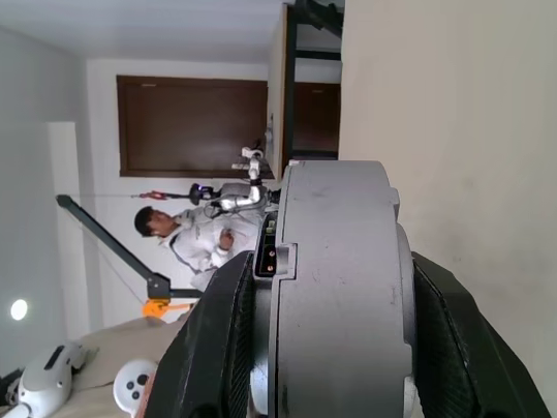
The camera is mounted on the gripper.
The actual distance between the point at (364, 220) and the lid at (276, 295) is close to 2.5cm.
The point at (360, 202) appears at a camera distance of 9.2cm.
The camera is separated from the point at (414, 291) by 8.6cm.
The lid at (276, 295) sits 7.7cm from the camera.
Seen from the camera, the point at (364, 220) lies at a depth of 8.8cm.
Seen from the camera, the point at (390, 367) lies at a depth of 7.3cm.
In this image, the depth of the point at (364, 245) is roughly 8.3cm.
